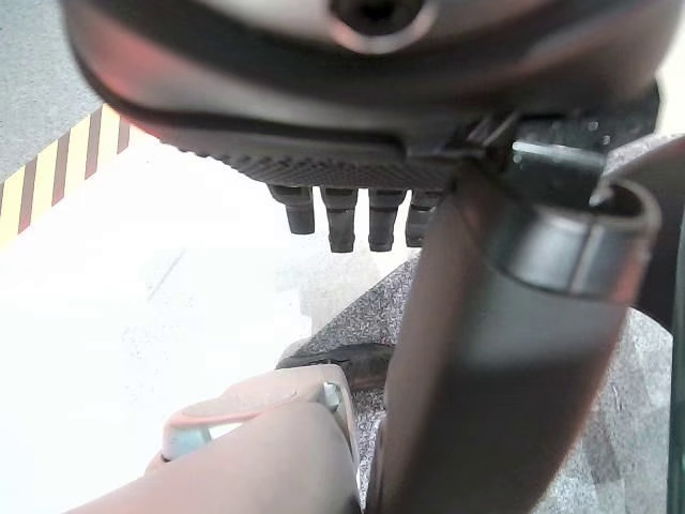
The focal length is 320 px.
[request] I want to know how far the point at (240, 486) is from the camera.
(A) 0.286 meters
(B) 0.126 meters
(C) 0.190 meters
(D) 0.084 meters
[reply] (D) 0.084 meters
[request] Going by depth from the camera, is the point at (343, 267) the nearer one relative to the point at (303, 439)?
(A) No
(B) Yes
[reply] (A) No
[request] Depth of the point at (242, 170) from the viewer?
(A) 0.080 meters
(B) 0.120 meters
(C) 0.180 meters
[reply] (A) 0.080 meters
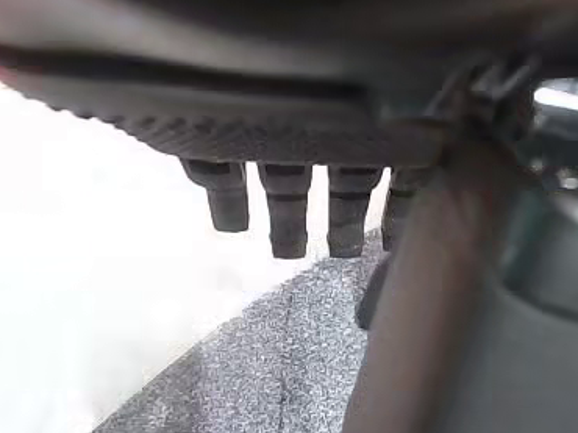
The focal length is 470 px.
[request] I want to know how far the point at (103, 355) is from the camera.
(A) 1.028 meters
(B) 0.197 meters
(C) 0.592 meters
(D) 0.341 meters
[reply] (C) 0.592 meters
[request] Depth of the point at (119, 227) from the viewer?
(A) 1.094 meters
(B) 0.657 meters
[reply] (B) 0.657 meters
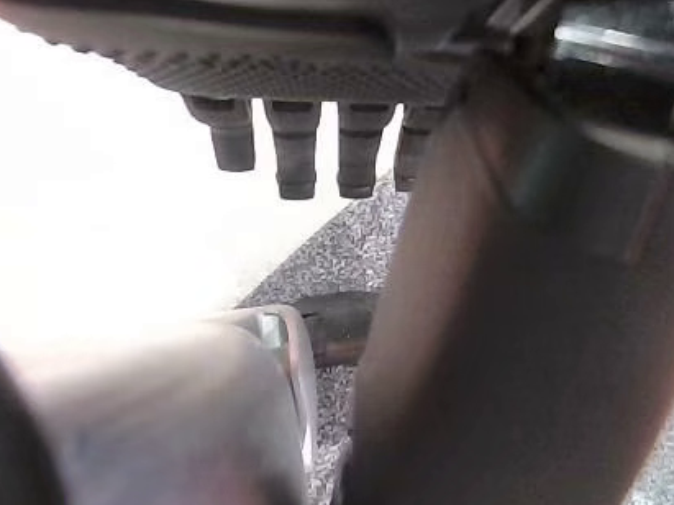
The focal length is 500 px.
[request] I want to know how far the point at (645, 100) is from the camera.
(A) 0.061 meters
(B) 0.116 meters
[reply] (A) 0.061 meters
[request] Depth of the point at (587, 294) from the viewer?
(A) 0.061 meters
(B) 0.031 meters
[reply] (A) 0.061 meters
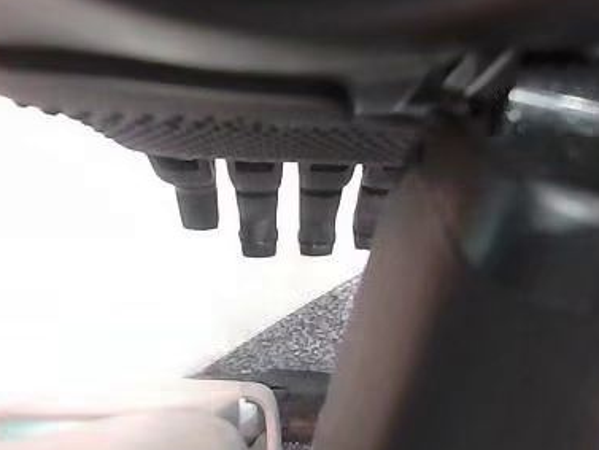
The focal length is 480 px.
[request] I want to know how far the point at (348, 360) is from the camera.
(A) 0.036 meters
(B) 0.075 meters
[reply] (B) 0.075 meters
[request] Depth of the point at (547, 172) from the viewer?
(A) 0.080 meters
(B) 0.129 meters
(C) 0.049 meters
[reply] (C) 0.049 meters
